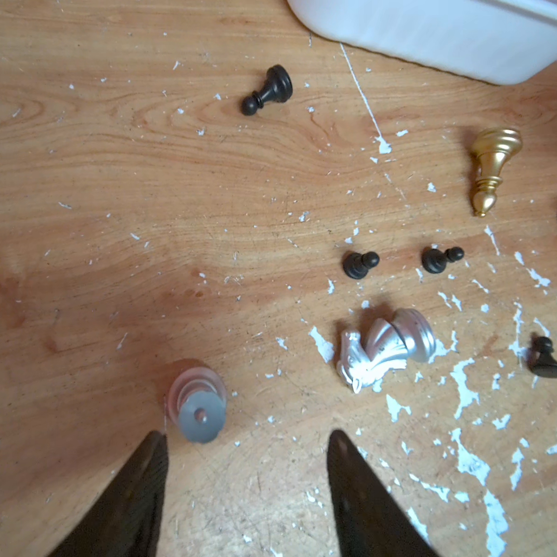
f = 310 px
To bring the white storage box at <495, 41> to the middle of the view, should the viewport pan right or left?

right

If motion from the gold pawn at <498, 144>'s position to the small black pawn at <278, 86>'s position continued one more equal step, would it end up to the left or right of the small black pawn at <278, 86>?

left

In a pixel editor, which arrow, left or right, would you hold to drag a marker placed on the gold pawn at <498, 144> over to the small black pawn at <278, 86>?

left

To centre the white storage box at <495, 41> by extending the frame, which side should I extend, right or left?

right

